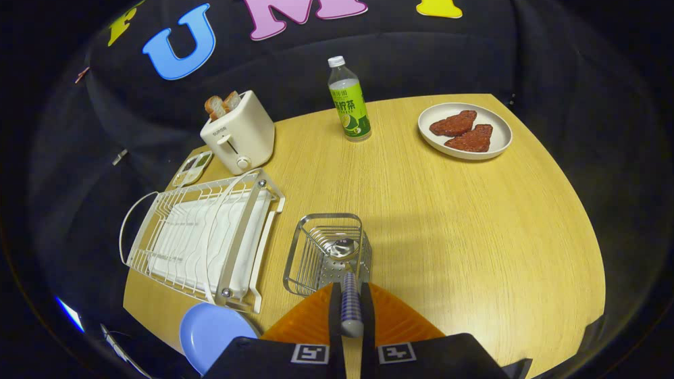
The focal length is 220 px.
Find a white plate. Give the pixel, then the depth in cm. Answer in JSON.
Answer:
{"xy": [464, 131], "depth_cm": 38.8}

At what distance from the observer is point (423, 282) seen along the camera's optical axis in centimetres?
23.6

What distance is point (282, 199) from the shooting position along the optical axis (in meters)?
0.410

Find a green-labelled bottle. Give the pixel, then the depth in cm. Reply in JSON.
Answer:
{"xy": [348, 102], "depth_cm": 39.4}

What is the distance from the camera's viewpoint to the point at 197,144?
2.850 ft

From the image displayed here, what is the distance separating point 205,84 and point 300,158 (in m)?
0.561

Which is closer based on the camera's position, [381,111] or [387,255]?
[387,255]

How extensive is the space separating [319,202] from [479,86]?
0.741 meters

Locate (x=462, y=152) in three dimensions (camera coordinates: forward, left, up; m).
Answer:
(0.332, -0.214, 0.076)

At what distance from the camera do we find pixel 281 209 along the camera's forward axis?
392 mm

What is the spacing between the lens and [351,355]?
17.8cm

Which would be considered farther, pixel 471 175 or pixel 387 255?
pixel 471 175

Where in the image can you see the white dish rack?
[202, 237]

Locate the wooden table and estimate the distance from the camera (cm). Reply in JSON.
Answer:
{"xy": [456, 217], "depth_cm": 28.5}

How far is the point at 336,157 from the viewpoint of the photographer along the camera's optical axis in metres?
0.456

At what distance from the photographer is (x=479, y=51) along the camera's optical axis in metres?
0.476

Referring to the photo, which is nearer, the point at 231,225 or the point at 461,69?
the point at 231,225

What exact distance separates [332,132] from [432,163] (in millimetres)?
269

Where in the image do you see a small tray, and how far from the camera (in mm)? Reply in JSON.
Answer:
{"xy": [192, 168], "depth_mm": 639}

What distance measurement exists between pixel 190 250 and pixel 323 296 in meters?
0.400

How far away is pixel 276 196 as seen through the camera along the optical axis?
416mm

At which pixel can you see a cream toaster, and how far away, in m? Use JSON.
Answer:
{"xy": [238, 132], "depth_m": 0.432}

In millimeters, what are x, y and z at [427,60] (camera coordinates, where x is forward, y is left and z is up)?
(548, -274, 478)
